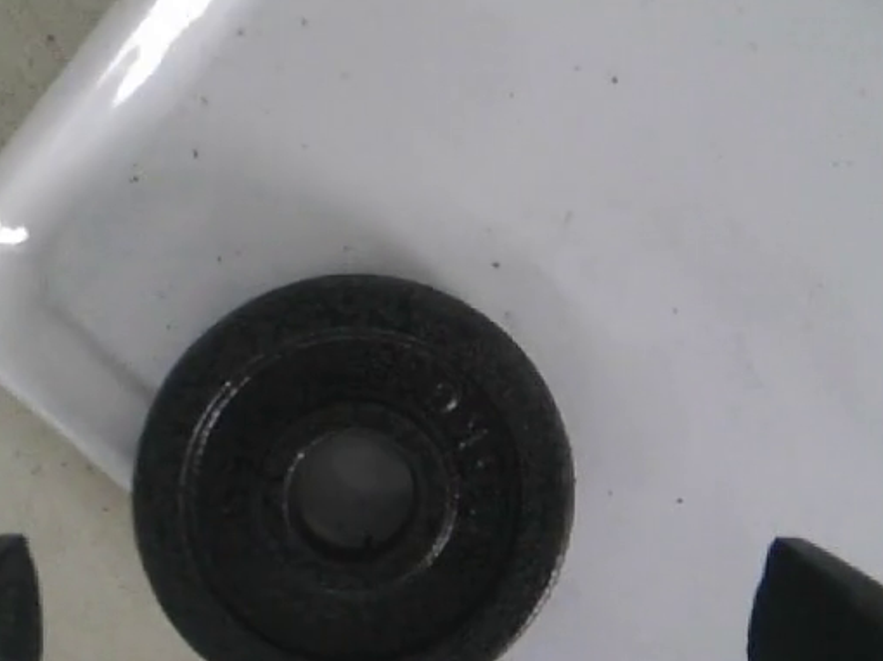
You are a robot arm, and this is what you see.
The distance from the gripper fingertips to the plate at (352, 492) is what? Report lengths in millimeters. About 73 millimeters straight-line.
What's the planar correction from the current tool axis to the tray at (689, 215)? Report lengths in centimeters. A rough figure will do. It's 6 centimeters right and 4 centimeters up.
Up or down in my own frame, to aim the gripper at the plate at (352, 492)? The gripper should go down.
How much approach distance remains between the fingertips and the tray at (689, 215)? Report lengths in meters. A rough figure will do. 0.09 meters or so.
